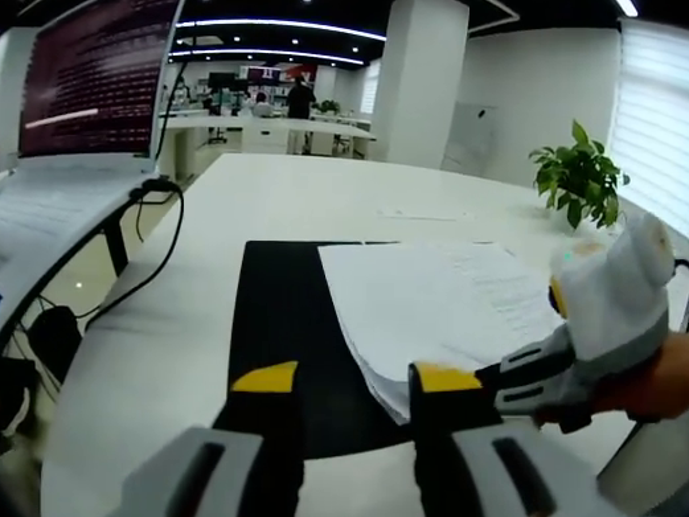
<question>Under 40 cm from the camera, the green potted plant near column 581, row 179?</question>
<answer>no</answer>
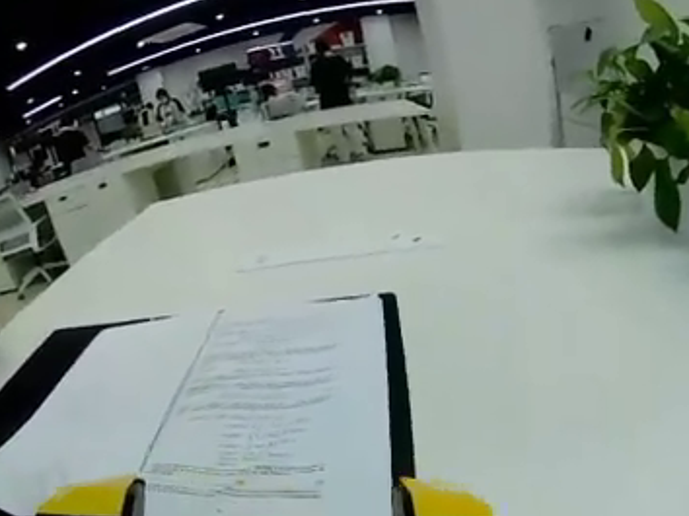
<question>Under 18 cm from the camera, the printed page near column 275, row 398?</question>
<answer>no</answer>
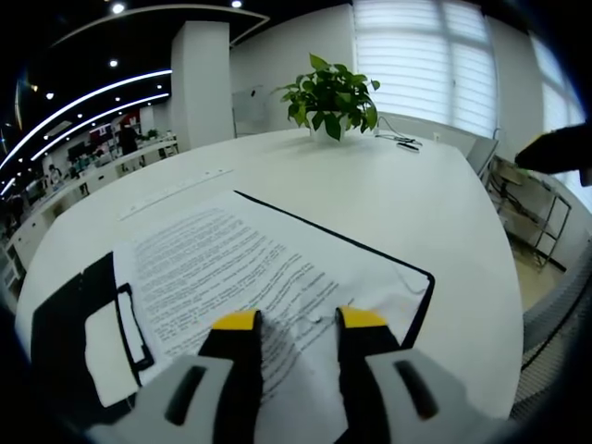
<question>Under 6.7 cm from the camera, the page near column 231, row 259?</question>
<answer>no</answer>
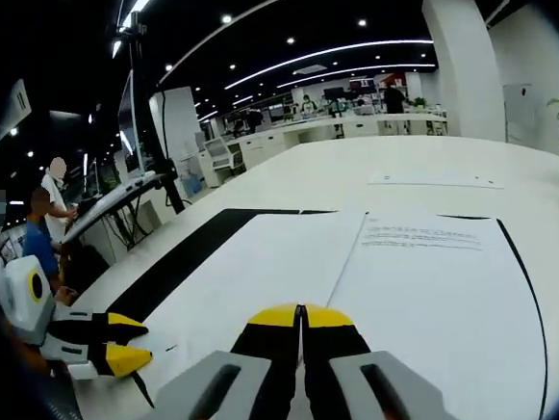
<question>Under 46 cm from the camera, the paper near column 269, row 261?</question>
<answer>yes</answer>
